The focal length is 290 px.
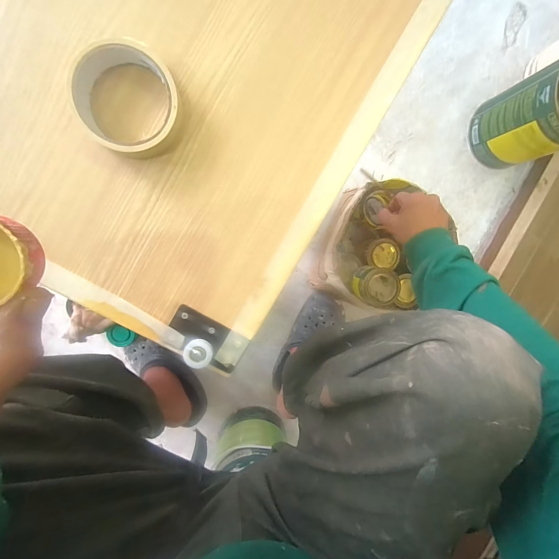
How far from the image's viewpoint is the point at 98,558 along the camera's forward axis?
0.282 metres

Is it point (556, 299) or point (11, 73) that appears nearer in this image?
point (11, 73)

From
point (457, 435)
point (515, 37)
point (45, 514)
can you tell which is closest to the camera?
point (457, 435)

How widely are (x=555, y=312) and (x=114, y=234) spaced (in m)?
1.580

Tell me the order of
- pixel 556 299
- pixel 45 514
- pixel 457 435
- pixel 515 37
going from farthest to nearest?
pixel 556 299, pixel 515 37, pixel 45 514, pixel 457 435

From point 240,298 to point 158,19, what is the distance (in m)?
0.277

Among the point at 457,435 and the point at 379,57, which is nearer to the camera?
the point at 457,435

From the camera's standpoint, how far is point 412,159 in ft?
2.220

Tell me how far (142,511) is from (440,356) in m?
0.355

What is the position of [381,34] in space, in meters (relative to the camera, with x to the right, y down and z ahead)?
(0.103, -0.248, 0.292)

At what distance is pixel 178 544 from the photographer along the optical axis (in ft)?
1.084

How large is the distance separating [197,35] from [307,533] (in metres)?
0.524

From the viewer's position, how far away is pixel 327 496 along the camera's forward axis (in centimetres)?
29.2

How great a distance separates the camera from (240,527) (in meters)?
0.325

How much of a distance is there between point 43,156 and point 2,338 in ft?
0.798

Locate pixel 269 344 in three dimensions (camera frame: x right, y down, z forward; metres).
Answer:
(-0.025, 0.156, 0.690)

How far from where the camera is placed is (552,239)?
112.2 centimetres

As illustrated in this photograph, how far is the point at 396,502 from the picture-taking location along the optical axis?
0.226 m

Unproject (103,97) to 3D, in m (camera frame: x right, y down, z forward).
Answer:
(-0.167, -0.173, 0.276)

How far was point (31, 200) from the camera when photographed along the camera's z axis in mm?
276

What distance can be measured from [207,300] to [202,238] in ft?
0.213

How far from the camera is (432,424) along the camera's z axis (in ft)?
0.642

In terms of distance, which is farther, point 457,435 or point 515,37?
point 515,37
